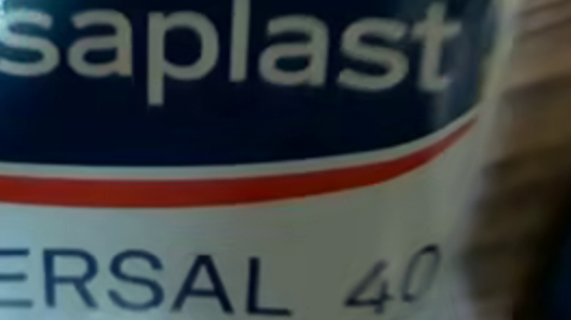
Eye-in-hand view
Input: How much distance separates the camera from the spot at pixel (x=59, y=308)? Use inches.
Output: Around 2.7 in
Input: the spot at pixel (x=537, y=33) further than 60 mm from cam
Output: Yes
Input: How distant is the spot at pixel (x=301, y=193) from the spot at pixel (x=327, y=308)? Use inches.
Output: Around 0.5 in
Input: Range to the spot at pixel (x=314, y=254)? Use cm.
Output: Around 7.0 cm
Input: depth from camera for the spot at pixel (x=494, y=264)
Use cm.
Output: Around 12.9 cm
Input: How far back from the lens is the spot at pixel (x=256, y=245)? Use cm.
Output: Around 6.8 cm
